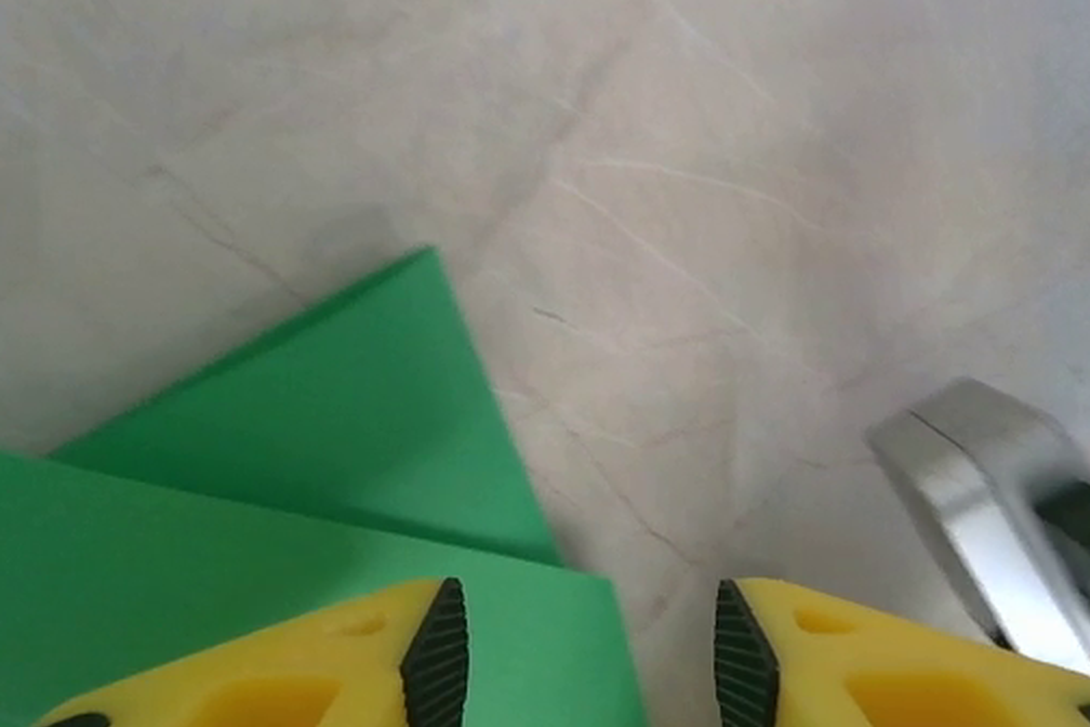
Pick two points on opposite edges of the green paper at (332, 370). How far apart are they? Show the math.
Actual size ≈ 3.0 cm
Endpoints: (305, 514), (349, 289)
Apparent size = √((349 - 305)² + (514 - 289)²) = 229 px
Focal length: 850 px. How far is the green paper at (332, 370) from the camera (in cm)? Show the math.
Depth = focal length · actual size / apparent size = 850 · 3.0 / 229 = 11.1 cm
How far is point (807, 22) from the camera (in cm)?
17.0
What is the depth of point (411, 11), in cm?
11.6
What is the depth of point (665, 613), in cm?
15.8
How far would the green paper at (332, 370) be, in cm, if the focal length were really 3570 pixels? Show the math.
Depth = focal length · actual size / apparent size = 3570 · 3.0 / 229 = 46.8 cm
